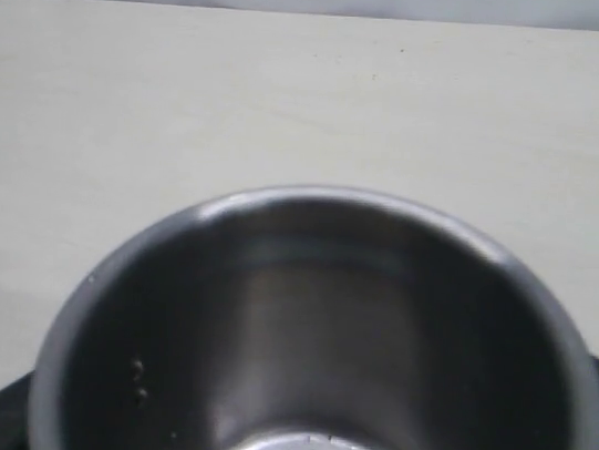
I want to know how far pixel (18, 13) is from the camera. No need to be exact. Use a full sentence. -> Measured from the camera, pixel (18, 13) is 48 centimetres away.
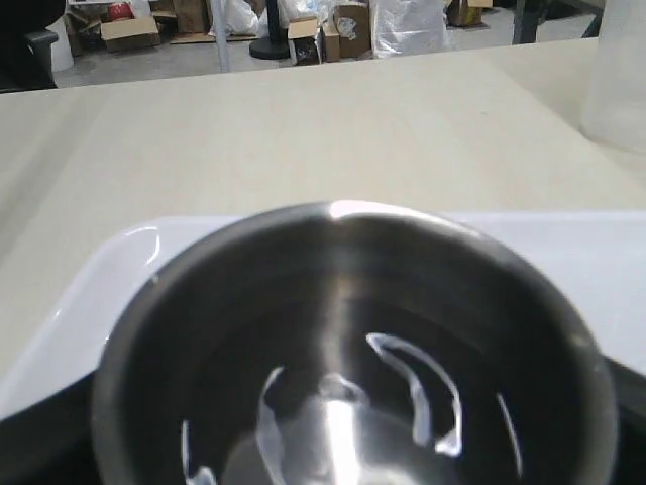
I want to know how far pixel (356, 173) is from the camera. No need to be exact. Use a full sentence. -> Measured from the camera, pixel (356, 173) is 28 centimetres away.
